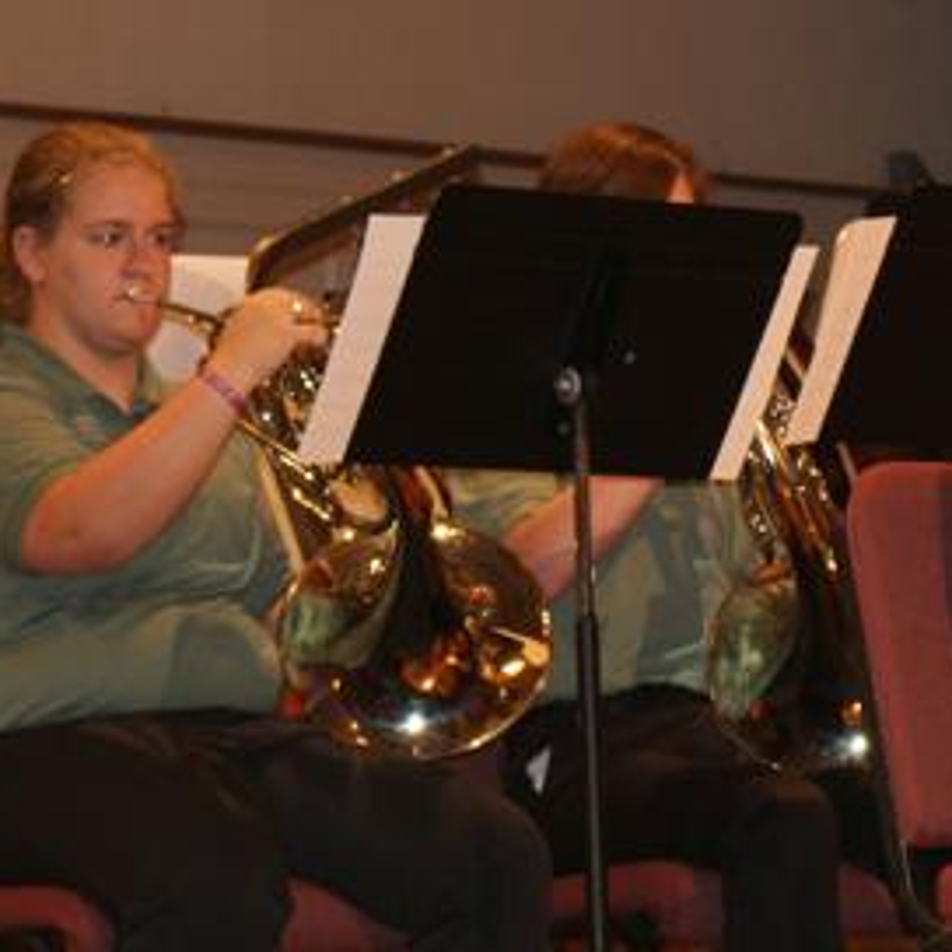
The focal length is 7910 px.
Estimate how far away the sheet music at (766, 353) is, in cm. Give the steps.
Edge pixels: (811, 244), (723, 481)
Physical size ≈ 23.4 cm
Size in pixels = sqrt((811 - 723)^2 + (481 - 244)^2) = 253 px
Depth = focal length * physical size / size in pixels = 7910 * 23.4 / 253 = 731.6 cm
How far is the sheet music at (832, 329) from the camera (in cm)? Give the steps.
Edge pixels: (870, 216), (792, 445)
Physical size ≈ 25.5 cm
Size in pixels = sqrt((870 - 792)^2 + (445 - 216)^2) = 242 px
Depth = focal length * physical size / size in pixels = 7910 * 25.5 / 242 = 833.5 cm
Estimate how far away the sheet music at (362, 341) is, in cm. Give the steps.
Edge pixels: (399, 214), (315, 465)
Physical size ≈ 22.9 cm
Size in pixels = sqrt((399 - 315)^2 + (465 - 214)^2) = 265 px
Depth = focal length * physical size / size in pixels = 7910 * 22.9 / 265 = 683.5 cm
